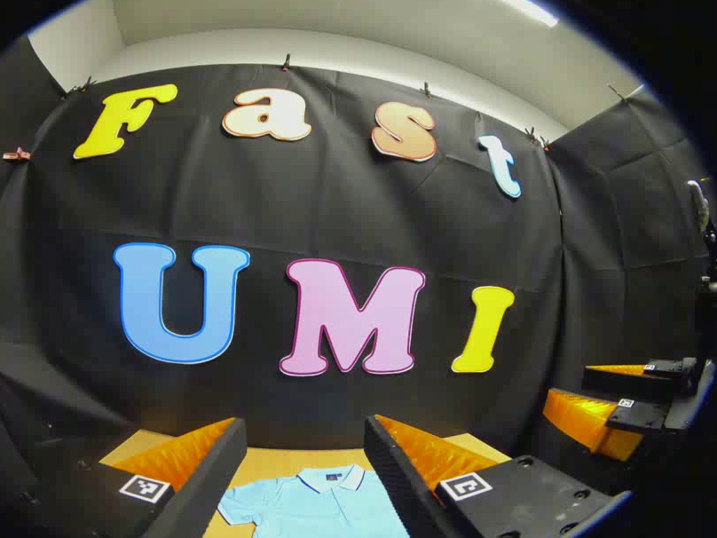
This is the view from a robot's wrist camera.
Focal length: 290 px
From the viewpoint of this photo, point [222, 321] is 57.8 centimeters away.
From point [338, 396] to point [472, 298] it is 49.0 centimeters.
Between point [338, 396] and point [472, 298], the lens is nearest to point [338, 396].
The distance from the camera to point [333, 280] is 66.6 centimeters.
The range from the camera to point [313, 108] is 72.3 centimeters.
